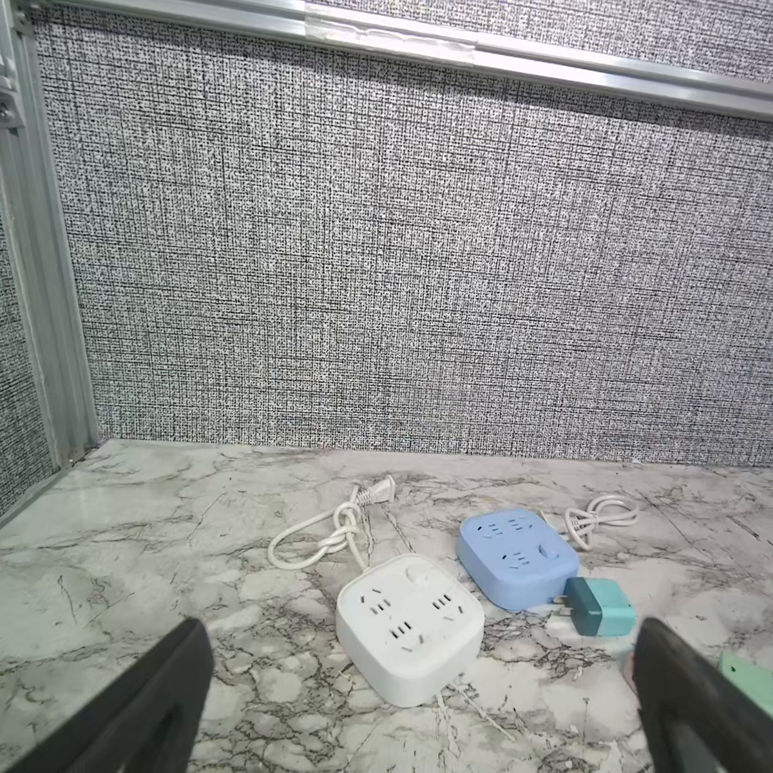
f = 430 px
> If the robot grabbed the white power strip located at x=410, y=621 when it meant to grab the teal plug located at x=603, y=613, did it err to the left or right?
left
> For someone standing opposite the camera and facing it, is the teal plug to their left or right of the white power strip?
left
